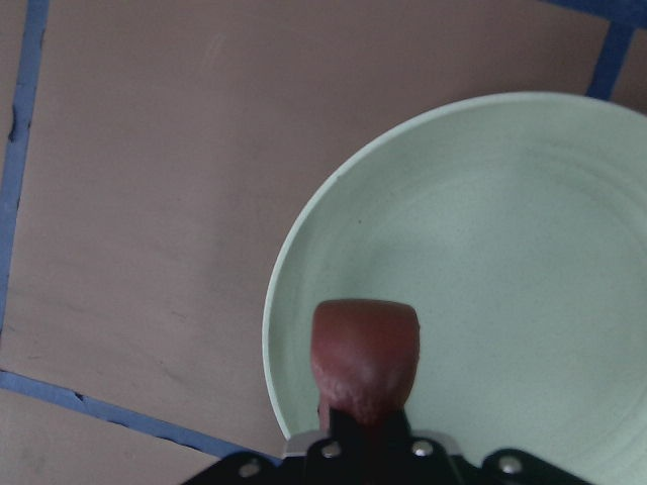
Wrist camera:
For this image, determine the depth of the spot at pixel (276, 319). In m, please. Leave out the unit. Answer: 0.196
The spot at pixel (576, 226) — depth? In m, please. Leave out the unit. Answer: 0.195
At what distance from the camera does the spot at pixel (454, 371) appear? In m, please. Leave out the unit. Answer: 0.211
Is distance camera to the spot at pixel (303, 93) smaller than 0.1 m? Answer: no
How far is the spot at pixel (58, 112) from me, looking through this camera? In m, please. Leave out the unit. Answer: 0.213
